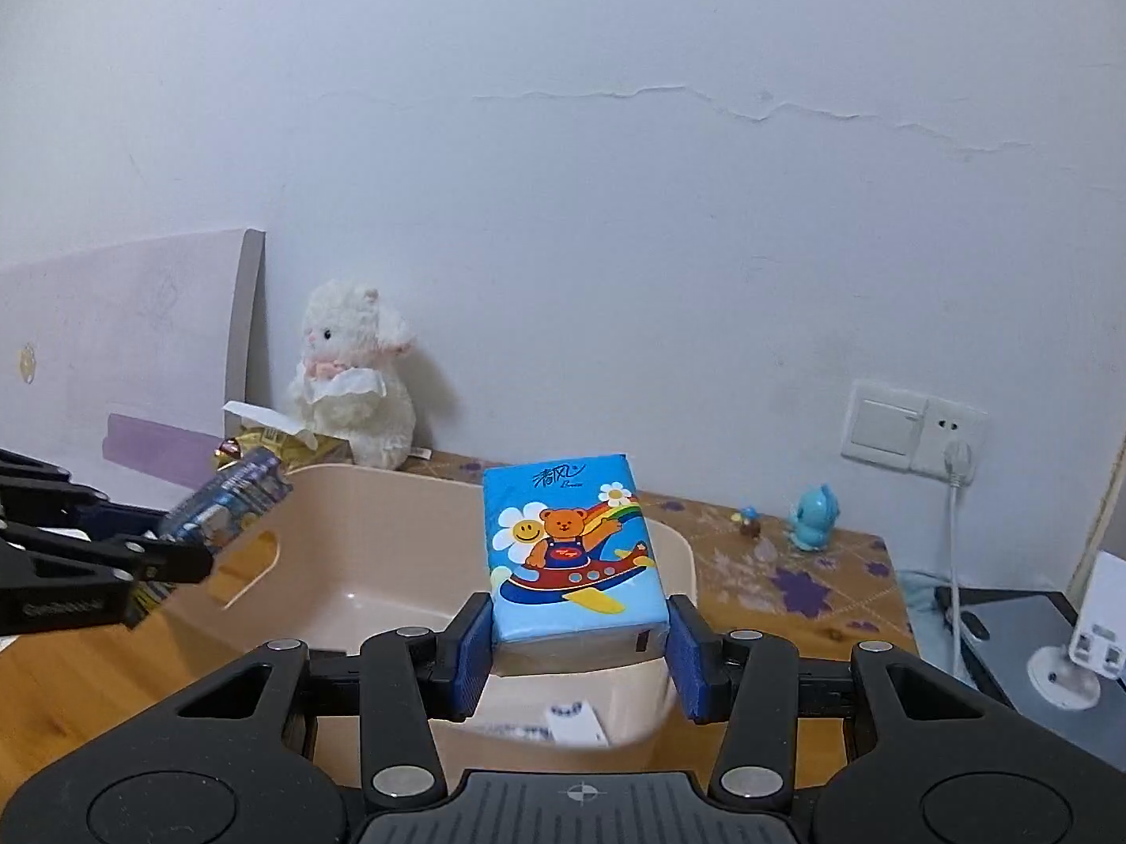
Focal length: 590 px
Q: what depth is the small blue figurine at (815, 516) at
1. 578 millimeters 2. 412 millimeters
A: 1.
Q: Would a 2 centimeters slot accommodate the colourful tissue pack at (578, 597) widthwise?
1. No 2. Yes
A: 1.
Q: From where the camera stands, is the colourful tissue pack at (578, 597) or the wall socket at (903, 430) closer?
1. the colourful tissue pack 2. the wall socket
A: 1.
